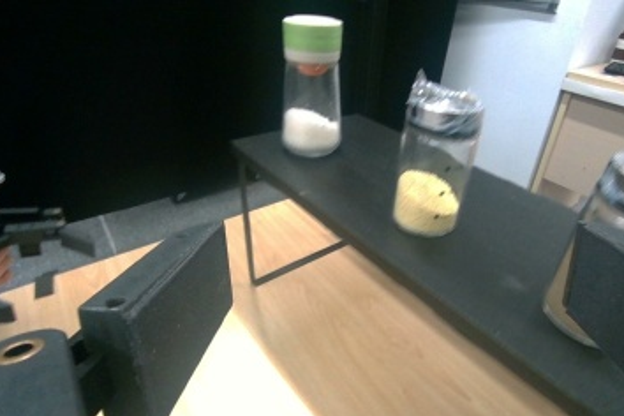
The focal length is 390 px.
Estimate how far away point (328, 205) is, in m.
0.340
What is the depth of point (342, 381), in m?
0.465
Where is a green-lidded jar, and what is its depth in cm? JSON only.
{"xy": [312, 30], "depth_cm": 36.3}
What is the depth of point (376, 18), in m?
1.412
